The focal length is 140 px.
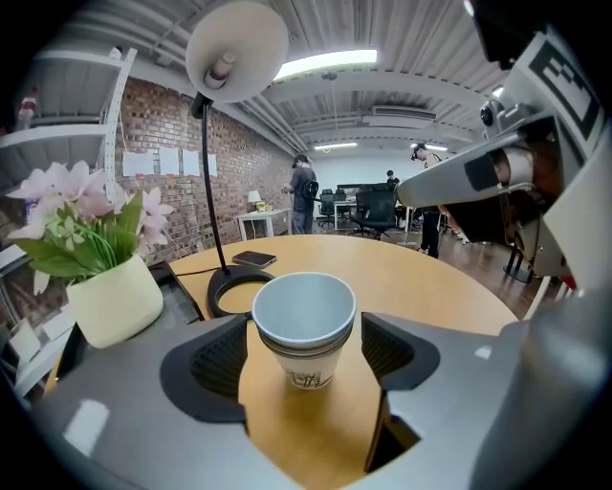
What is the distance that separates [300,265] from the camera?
1.276 ft

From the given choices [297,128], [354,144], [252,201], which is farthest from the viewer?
[354,144]

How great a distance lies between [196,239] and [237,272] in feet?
4.867

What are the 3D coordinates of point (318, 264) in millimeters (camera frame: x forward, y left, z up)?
(385, -39, -54)

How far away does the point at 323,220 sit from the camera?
4934 millimetres

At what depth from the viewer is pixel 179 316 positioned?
0.130 m

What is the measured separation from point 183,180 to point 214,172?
48.3 centimetres

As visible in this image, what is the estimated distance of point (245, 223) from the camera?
2185mm

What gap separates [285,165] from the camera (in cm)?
375.7

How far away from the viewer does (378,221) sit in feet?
7.335

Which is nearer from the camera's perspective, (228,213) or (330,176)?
(228,213)

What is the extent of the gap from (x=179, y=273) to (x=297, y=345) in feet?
1.628

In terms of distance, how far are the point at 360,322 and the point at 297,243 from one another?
16.69 inches

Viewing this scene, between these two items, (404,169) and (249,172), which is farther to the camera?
(404,169)

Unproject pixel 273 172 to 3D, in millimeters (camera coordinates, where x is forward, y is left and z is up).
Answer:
(3123, 709, 1678)

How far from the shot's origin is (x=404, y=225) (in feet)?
10.762

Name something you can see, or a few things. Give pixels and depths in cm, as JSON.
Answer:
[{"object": "phone", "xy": [253, 257], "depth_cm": 42.8}]

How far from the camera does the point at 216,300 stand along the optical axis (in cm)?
23.6
